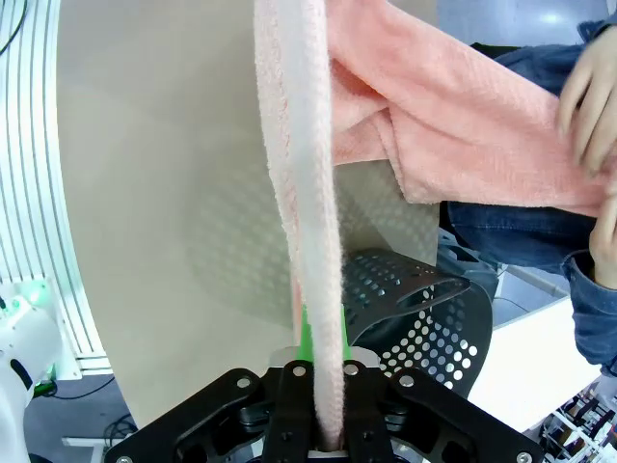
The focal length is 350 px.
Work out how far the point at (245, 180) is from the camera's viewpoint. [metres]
approximately 0.482 metres

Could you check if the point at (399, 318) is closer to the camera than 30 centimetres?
no

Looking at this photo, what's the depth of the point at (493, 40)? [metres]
approximately 1.488 metres

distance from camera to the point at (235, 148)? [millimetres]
approximately 465 millimetres

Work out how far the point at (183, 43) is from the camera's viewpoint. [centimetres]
approximately 40.2 centimetres

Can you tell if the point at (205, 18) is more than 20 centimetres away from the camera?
yes

